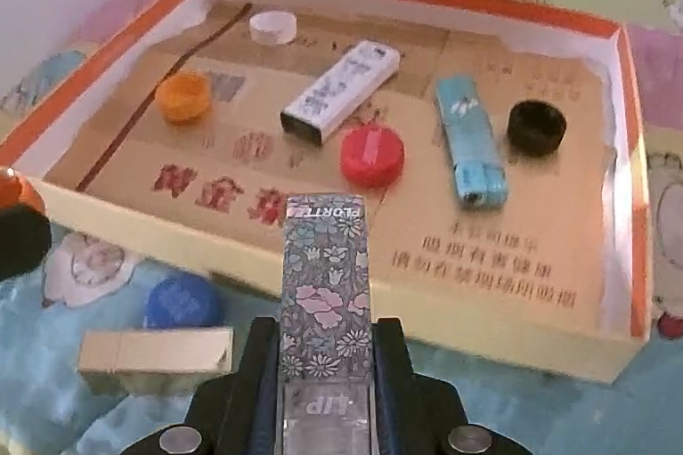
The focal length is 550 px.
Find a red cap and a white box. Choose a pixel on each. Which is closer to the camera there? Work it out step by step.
Red cap: at (372, 157), depth ~ 24.8 cm
White box: at (338, 92), depth ~ 27.9 cm
Compare the depths: 24.8 < 27.9
Answer: red cap
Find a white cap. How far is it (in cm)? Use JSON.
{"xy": [272, 28], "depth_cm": 34.0}
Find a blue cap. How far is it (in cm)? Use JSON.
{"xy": [182, 301], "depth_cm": 20.3}
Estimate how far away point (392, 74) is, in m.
0.311
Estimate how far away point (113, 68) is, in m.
0.317
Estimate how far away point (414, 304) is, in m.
0.181
